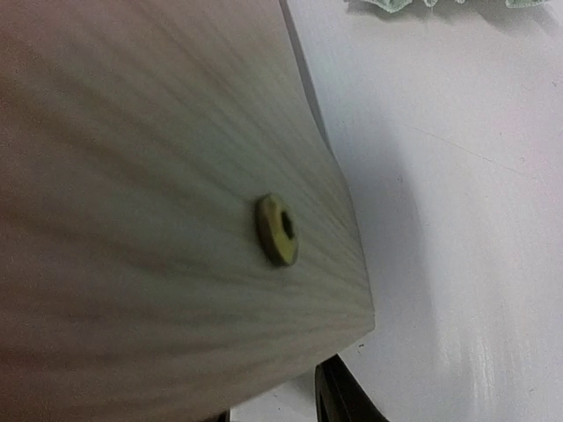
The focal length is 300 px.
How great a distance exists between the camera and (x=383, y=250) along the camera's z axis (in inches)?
5.29

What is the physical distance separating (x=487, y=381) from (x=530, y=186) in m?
0.096

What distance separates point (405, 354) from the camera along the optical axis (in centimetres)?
11.5

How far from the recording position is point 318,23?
0.196 meters

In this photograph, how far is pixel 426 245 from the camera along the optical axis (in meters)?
0.127

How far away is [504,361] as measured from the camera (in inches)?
3.79

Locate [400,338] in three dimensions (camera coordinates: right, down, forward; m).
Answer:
(0.056, 0.056, 0.119)

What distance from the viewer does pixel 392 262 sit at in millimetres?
131

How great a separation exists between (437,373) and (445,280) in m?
0.043

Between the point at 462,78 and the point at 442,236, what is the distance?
0.098 m

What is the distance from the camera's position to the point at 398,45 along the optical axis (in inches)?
6.53

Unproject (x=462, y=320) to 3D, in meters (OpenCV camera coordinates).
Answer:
(0.083, 0.048, 0.111)

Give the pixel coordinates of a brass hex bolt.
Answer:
[278,229]

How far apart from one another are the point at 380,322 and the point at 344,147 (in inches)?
3.59

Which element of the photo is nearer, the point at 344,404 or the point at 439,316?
the point at 344,404

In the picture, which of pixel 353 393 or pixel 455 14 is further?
pixel 455 14

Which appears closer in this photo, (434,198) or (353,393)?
(353,393)

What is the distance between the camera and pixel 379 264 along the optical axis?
0.436ft
